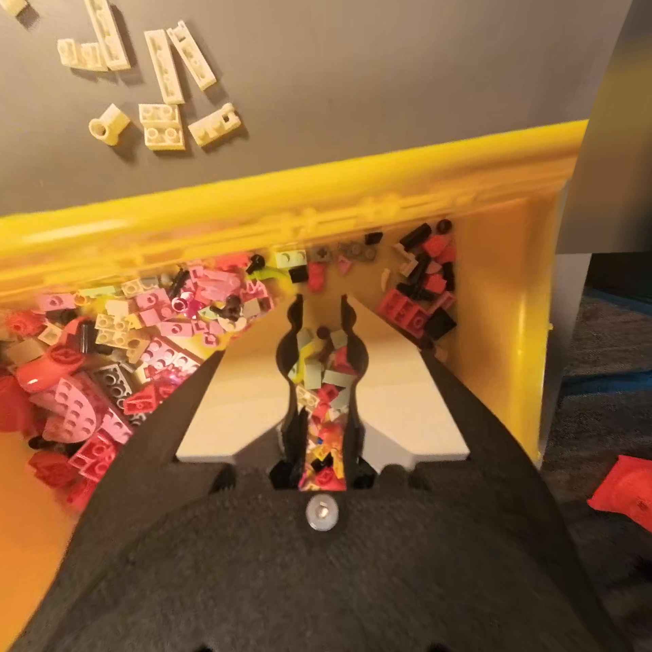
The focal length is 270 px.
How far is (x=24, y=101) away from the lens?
0.386 ft

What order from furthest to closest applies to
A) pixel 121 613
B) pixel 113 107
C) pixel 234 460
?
pixel 113 107, pixel 234 460, pixel 121 613

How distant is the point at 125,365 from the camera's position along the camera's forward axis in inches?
5.88

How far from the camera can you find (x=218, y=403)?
76 millimetres

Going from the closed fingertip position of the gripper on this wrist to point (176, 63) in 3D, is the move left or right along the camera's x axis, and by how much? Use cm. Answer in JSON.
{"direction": "left", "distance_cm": 6.6}

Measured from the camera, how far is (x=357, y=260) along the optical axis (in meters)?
0.152

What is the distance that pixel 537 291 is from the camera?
117 millimetres

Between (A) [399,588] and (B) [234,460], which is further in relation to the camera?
(B) [234,460]

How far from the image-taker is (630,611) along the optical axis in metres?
1.482

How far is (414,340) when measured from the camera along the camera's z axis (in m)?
0.167

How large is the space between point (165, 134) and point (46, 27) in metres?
0.056

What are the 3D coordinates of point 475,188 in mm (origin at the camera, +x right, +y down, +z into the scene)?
(39, -36, 72)

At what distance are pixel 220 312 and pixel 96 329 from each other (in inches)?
2.54

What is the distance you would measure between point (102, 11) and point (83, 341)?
0.465 feet

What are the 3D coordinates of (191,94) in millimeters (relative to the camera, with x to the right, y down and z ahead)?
(-61, -105, 123)

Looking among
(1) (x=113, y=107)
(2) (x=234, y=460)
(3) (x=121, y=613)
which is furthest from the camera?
(1) (x=113, y=107)

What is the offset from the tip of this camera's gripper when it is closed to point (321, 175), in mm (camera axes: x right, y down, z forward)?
(-1, -11, -105)

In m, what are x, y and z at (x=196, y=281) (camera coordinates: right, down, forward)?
(-0.067, -0.023, 0.140)

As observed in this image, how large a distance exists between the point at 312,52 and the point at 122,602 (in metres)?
0.186

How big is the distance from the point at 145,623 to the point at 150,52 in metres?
0.180

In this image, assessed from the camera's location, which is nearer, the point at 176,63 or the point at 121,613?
the point at 121,613

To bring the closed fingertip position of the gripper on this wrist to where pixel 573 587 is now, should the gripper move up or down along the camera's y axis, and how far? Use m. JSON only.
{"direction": "down", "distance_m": 0.058}

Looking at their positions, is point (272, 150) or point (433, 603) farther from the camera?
point (272, 150)

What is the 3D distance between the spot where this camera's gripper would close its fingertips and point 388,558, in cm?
12.0

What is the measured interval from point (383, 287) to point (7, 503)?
9.15 inches

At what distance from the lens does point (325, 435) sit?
0.171 metres

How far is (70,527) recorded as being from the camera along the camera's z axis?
172 mm
